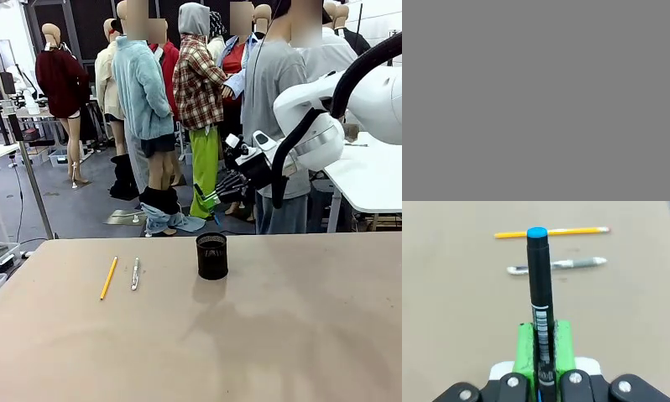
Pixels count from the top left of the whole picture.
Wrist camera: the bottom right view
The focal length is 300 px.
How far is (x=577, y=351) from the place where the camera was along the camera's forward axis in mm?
362

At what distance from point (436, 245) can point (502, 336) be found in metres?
0.215

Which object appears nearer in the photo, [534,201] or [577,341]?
[577,341]

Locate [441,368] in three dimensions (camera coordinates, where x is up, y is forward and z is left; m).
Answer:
(-0.088, 0.367, 0.123)

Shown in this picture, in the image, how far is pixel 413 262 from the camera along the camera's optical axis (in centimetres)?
47.0

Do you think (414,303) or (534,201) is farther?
(534,201)

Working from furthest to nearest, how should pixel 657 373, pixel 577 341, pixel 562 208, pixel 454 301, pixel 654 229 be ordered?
1. pixel 562 208
2. pixel 654 229
3. pixel 454 301
4. pixel 577 341
5. pixel 657 373

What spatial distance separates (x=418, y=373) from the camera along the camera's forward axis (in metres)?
0.366

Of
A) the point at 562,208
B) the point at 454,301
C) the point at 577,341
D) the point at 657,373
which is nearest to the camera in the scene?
the point at 657,373

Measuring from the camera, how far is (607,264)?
42.5cm

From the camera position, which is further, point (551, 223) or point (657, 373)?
point (551, 223)

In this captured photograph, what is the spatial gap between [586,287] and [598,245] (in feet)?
0.263

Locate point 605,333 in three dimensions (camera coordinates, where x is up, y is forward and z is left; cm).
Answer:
(-4.2, 37.0, -8.9)

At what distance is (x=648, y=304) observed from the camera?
15.08 inches

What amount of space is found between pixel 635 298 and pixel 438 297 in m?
0.284

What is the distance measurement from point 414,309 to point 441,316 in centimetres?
4.9

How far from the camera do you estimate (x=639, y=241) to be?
44.1cm

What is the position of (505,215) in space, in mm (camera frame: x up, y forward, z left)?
(152, 505, 55)

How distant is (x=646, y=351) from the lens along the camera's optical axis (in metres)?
0.349

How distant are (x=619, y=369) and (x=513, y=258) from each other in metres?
0.228

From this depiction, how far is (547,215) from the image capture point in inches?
19.40

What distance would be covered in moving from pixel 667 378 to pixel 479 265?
1.033 feet

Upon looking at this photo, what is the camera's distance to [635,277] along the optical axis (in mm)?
408
